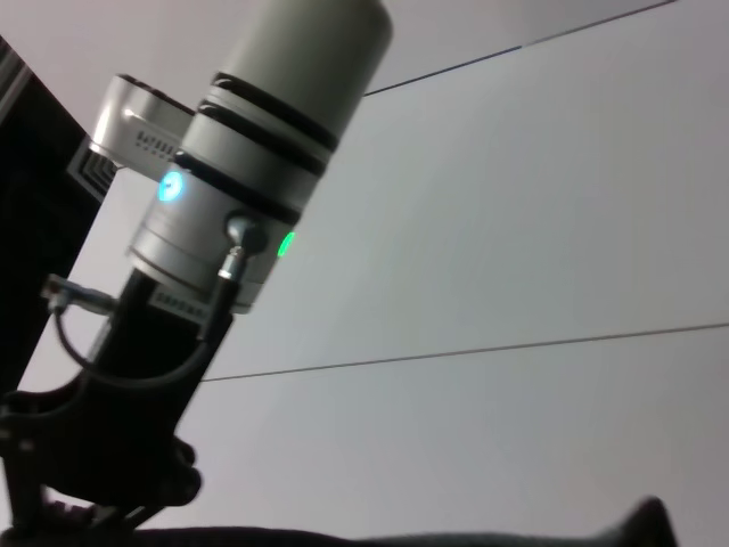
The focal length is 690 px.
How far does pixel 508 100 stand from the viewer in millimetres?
736

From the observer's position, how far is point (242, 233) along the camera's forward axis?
0.314 m

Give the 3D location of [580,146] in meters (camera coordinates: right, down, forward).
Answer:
(0.211, -0.123, 0.659)

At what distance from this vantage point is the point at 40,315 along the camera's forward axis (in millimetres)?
2201

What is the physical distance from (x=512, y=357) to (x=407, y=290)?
5.04 inches

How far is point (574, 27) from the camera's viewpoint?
2.437 feet

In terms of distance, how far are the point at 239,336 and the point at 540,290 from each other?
0.305 m

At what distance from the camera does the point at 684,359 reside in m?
0.507

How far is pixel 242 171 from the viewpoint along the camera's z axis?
31.5cm

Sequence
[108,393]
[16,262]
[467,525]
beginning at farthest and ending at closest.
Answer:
[16,262] → [467,525] → [108,393]

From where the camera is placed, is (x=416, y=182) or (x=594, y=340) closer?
(x=594, y=340)

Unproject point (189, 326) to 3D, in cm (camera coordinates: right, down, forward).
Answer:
(-8.0, 2.4, 33.3)

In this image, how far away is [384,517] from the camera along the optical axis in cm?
53.4

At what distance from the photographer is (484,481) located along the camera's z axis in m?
0.517

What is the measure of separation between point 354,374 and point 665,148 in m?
0.339

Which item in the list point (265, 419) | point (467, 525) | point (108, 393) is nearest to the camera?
point (108, 393)

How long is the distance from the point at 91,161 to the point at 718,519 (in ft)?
7.740

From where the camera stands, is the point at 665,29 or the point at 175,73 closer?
the point at 665,29

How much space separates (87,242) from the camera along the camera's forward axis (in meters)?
0.941

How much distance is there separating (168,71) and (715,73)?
24.06 inches

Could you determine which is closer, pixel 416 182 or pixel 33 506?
pixel 33 506

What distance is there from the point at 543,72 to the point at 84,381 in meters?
0.589

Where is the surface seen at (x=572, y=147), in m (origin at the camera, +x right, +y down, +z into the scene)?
(0.204, -0.123, 0.662)
